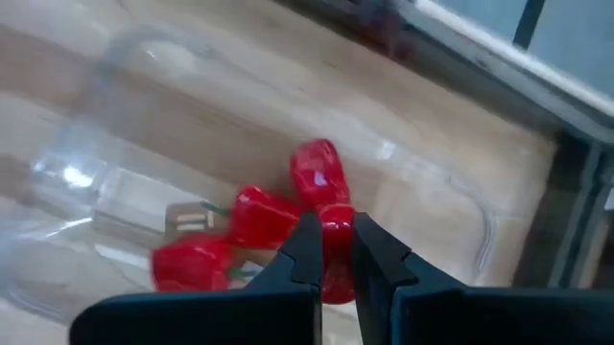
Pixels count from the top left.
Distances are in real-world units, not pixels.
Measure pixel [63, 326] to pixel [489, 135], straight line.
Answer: 25.1 centimeters.
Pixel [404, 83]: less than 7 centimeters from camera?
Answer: No.
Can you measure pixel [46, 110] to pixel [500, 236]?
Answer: 25.6 centimeters.
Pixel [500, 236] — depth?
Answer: 19.0 centimeters.
